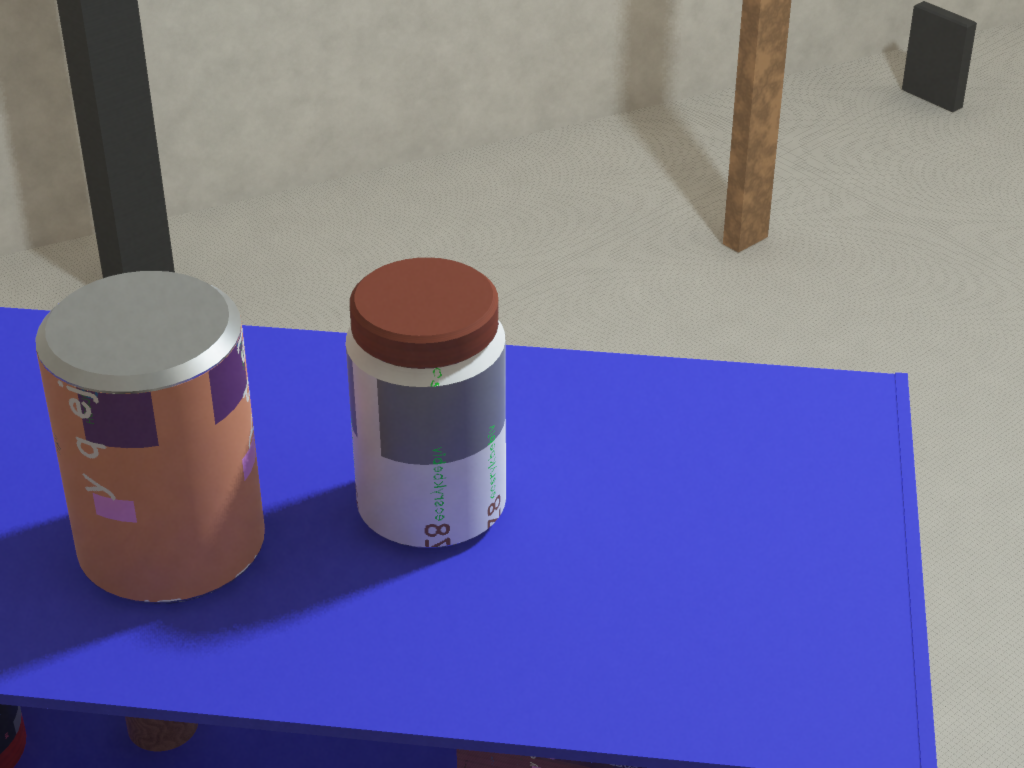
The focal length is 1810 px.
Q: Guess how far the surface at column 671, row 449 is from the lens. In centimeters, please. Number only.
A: 77.0
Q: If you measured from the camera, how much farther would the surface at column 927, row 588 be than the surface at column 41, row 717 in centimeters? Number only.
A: 184.3
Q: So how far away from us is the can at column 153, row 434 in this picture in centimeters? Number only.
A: 64.2
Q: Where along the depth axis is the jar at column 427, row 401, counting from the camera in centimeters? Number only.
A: 66.9
